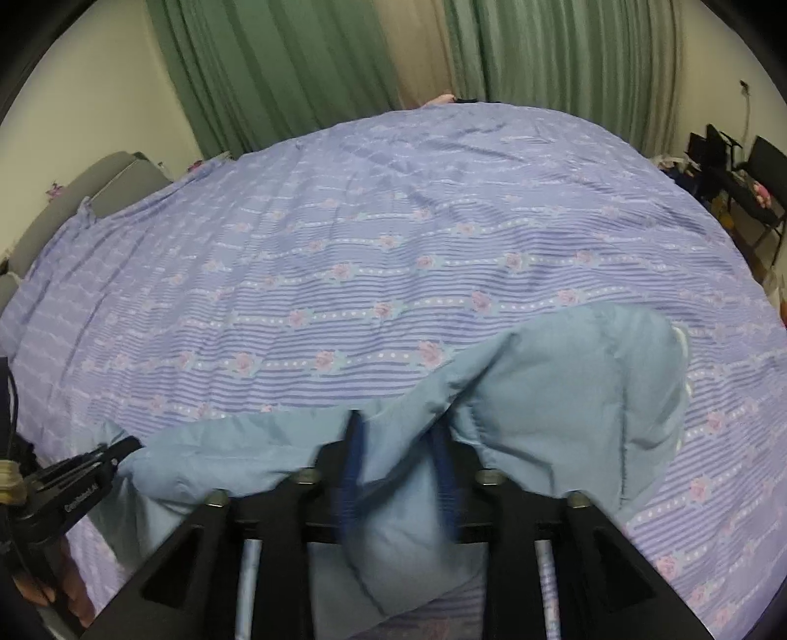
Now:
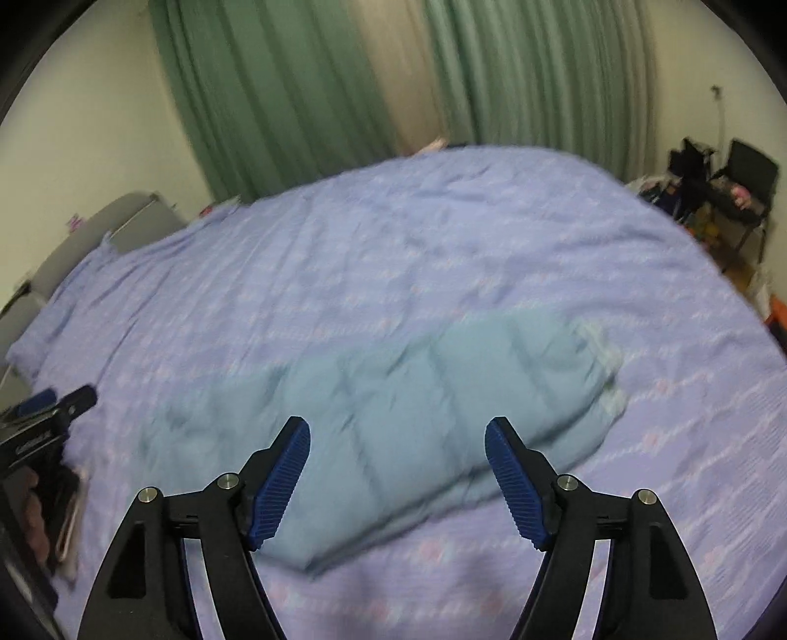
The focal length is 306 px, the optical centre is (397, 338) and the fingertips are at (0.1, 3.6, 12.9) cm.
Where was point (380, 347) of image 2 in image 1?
[377, 345]
